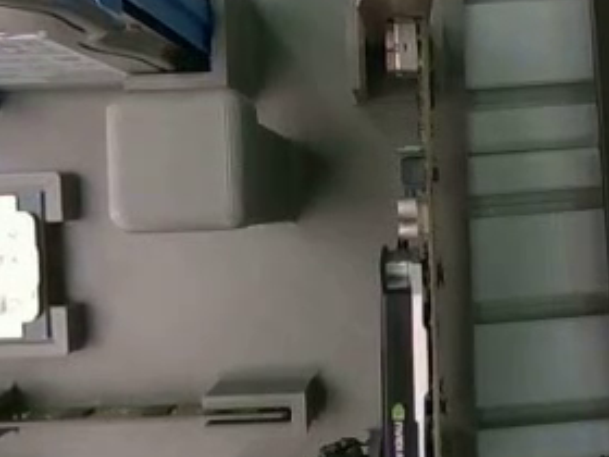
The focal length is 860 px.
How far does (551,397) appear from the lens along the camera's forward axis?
1.029 ft

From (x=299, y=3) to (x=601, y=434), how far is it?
0.644 feet

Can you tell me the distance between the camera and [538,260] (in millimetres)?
313

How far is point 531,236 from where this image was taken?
1.027 feet

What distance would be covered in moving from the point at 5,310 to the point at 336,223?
11.9cm

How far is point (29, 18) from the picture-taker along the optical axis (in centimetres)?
20.3

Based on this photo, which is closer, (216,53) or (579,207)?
(216,53)

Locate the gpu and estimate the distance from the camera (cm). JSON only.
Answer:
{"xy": [407, 342], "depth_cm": 23.9}

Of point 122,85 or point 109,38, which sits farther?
point 122,85

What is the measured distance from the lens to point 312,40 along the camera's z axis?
317mm

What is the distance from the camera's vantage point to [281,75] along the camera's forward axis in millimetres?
319

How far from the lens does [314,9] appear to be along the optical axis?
31.7 cm

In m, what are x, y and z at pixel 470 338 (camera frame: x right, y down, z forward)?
(0.063, 0.041, 0.318)

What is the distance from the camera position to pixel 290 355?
322 mm

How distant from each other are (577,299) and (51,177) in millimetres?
196

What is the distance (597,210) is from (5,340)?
21.8 cm

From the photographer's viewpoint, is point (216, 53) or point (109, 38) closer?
point (109, 38)

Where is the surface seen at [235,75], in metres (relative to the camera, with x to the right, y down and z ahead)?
(-0.022, -0.051, 0.293)
